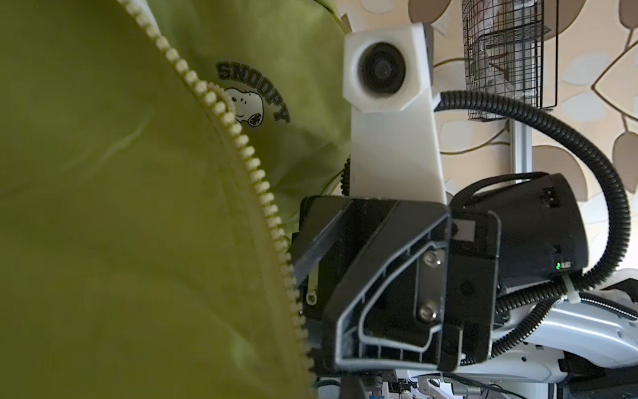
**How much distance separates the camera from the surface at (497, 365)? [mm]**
424mm.

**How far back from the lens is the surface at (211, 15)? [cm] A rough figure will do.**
24cm.

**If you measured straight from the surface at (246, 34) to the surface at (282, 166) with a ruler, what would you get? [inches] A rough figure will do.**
4in.

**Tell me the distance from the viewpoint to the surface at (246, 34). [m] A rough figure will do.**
0.25m.

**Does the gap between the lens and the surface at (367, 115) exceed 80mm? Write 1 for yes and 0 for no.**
1

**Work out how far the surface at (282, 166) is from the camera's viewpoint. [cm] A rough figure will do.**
28cm.

